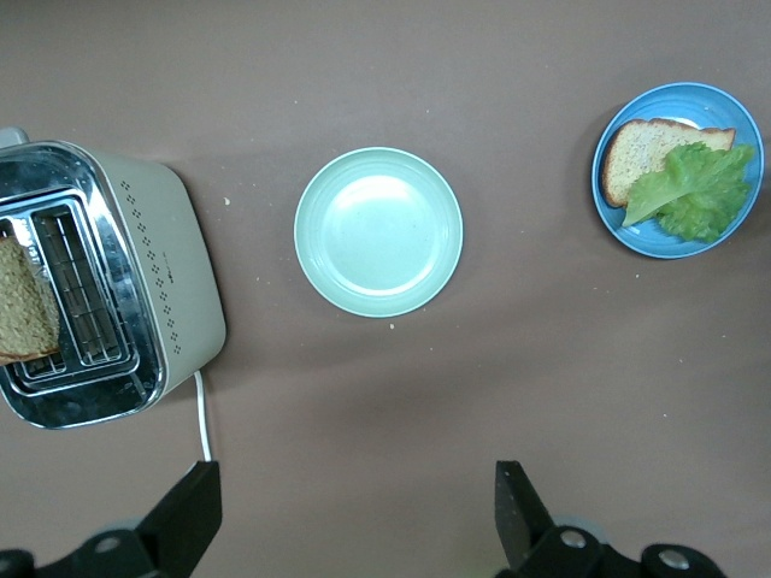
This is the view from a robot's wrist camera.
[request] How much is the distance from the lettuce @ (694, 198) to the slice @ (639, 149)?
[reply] roughly 0.082 m
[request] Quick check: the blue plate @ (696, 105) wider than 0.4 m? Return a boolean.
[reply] false
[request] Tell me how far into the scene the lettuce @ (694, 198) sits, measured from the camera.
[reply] roughly 0.521 m
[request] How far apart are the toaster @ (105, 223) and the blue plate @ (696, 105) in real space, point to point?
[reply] roughly 0.640 m
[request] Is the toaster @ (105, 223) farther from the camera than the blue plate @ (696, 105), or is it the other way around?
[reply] the blue plate
